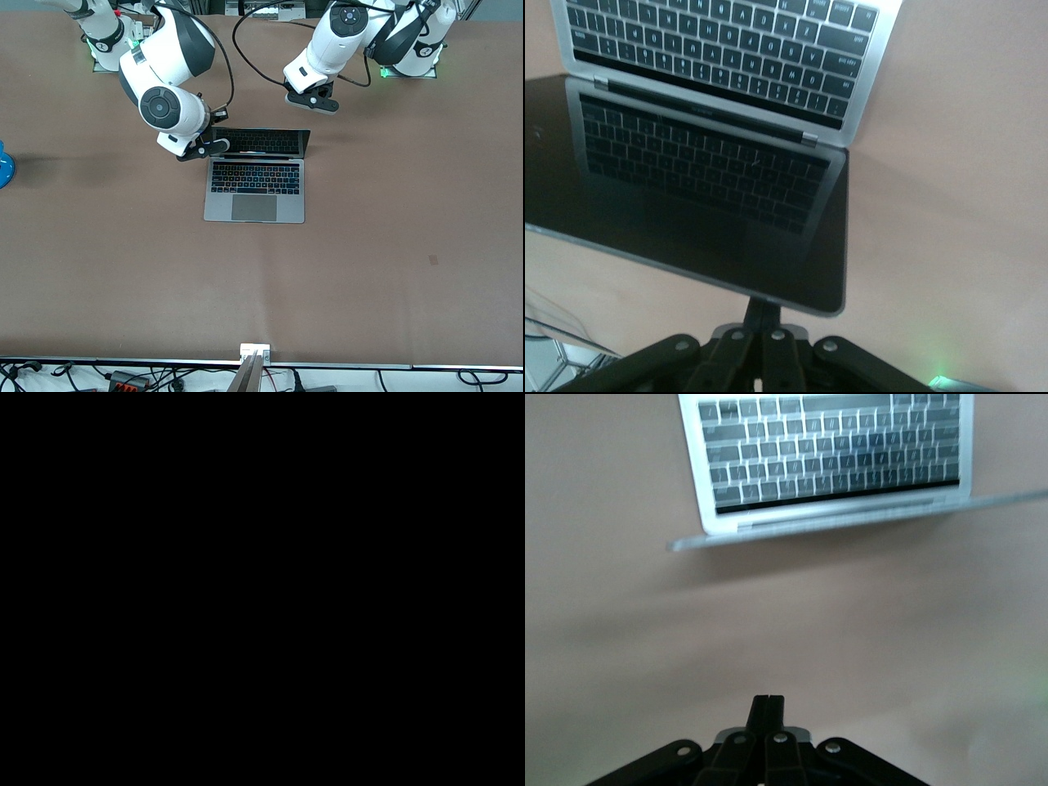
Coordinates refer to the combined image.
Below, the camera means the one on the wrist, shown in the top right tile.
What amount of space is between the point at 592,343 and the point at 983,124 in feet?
2.489

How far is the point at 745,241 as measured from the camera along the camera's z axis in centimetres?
16.1

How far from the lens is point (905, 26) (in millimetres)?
255

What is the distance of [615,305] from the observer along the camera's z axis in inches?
21.43

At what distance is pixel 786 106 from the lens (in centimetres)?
29.8

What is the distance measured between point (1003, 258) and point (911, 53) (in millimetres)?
254

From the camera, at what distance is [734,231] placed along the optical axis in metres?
0.166

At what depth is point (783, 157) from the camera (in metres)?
0.265

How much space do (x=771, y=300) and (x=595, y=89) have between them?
29.4cm

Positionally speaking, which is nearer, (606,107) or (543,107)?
(543,107)

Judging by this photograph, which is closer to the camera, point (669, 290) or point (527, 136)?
point (527, 136)

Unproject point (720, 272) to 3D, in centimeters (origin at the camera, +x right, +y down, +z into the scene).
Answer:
(-3.0, 3.3, 13.9)

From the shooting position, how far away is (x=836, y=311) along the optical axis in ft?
0.438

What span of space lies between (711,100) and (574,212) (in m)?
0.189

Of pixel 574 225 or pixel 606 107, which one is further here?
pixel 606 107

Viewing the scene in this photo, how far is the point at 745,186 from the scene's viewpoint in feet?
0.693

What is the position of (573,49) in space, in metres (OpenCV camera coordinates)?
(-0.211, -0.145, 0.307)
